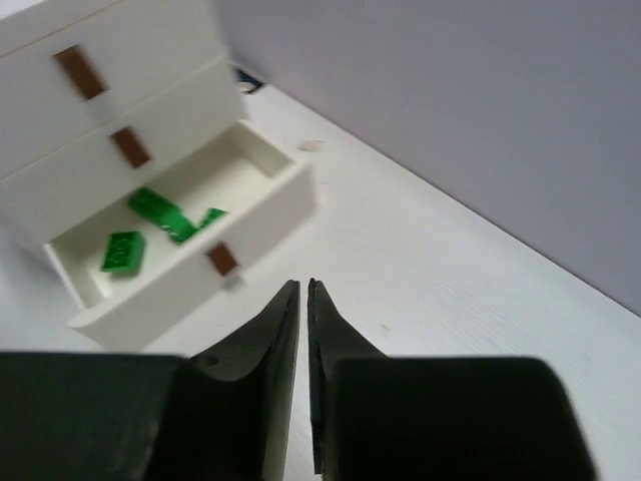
distance the spot at pixel (11, 161) to the spot at pixel (583, 277) (centimetres):
50.5
camera-to-spot at pixel (583, 277) distance (centimetres):
37.1
larger camera distance the spot at pixel (132, 304) or the spot at pixel (353, 111):
spot at pixel (353, 111)
